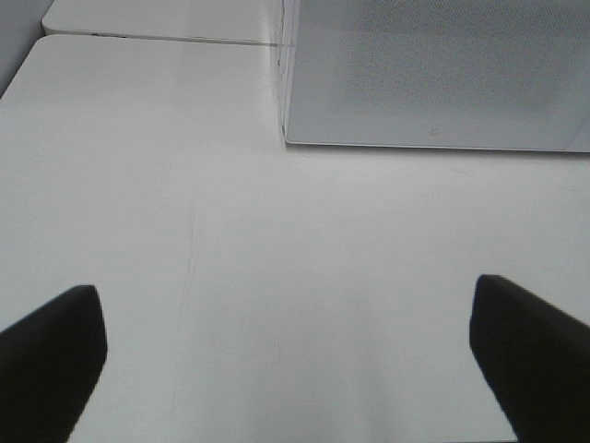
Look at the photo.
For the log: distance between the microwave @ (433, 75) and the point at (417, 179)?
[1] 32 mm
[2] 50 mm
[3] 76 mm
[4] 116 mm
Answer: 4
Compare the depth of the microwave @ (433, 75) and the point at (171, 389). Which is farther?
[1] the microwave @ (433, 75)
[2] the point at (171, 389)
Answer: 1
Which of the point at (417, 179) and the point at (250, 383) is the camera farther from?
[1] the point at (250, 383)
[2] the point at (417, 179)
Answer: 2
So how far away from us is the point at (145, 216) in this picture?
[1] 231 mm
[2] 327 mm
[3] 463 mm
Answer: 3
I need to know which is nearer the camera, the point at (175, 376) or the point at (502, 249).
[1] the point at (502, 249)
[2] the point at (175, 376)
Answer: 2
Please determine how far apart the point at (502, 249) and the point at (171, 389) are.
[1] 76 mm
[2] 719 mm
[3] 339 mm
[4] 160 mm
Answer: 3
What distance is there between the point at (250, 383) and the point at (145, 216)?
[1] 202 mm
[2] 70 mm
[3] 41 mm
[4] 119 mm
Answer: 1
how far is the point at (420, 227) from the point at (175, 376) in real life
[1] 556 mm
[2] 277 mm
Answer: 2
